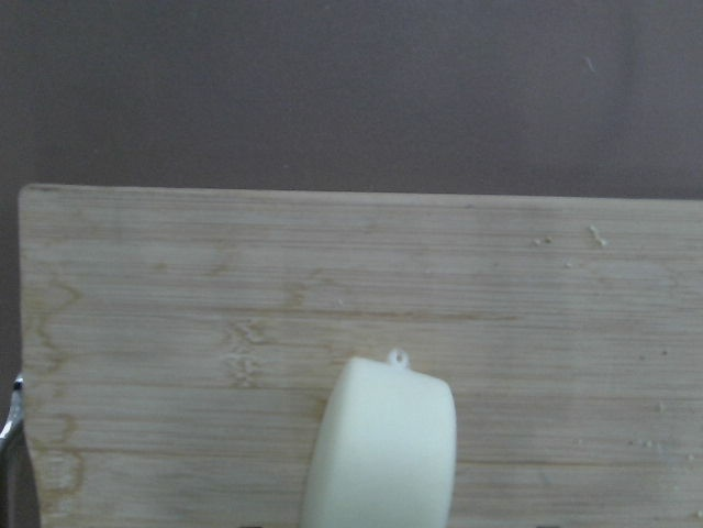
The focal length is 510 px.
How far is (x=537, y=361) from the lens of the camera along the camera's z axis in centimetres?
16.3

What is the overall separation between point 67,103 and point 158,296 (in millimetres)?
78

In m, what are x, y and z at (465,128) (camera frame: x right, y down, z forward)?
(0.039, -0.047, 0.177)

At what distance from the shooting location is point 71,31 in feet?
0.576

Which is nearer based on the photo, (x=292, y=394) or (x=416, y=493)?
(x=416, y=493)

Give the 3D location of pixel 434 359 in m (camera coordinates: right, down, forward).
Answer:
(0.026, 0.031, 0.163)

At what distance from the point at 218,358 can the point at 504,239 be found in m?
0.099

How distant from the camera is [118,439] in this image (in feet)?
0.539

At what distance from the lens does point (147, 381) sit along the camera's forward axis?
163 mm

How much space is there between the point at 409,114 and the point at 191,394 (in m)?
0.119

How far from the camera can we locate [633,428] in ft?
0.540

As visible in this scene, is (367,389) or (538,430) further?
(538,430)

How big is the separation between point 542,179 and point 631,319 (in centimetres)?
5.5

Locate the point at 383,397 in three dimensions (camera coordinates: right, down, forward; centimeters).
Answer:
(0.9, 3.7, 14.0)

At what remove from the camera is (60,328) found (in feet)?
0.533

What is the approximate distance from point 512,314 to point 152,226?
0.118 meters

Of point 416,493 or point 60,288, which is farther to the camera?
point 60,288

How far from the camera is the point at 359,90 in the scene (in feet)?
0.580

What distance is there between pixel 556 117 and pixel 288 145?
9.4 centimetres

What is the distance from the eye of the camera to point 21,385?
16.8cm

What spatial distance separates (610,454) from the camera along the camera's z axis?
6.50 inches
